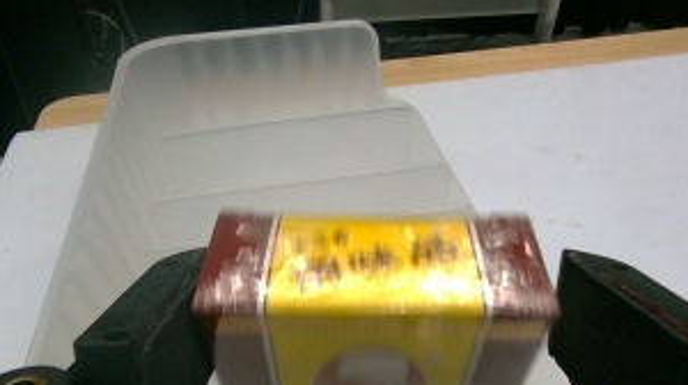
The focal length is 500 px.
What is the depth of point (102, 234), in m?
0.162
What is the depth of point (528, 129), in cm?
34.5
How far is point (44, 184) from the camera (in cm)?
31.6
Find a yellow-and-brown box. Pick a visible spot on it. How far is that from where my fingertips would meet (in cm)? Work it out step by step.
Where the fingertips would meet: pixel (379, 285), depth ≈ 11.4 cm
Yellow-and-brown box: pixel (381, 315), depth ≈ 6.9 cm
Ahead = object depth − fingertip depth = 6.9 − 11.4 = -4.5 cm
Right of the fingertips ≈ -0.3 cm
Down from the fingertips ≈ 0.1 cm
Straight-line distance = √(ahead² + right² + down²) = √((-4.5)² + (-0.3)² + 0.1²) = 4.5 cm
